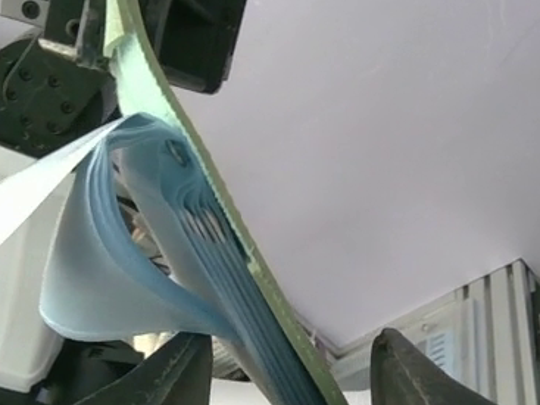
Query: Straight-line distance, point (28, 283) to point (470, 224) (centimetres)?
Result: 49.0 cm.
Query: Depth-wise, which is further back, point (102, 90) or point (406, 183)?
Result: Point (406, 183).
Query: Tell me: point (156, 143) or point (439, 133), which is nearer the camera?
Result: Point (156, 143).
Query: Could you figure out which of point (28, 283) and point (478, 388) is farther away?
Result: Point (478, 388).
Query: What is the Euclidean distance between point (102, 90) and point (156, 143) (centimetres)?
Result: 20.1 cm.
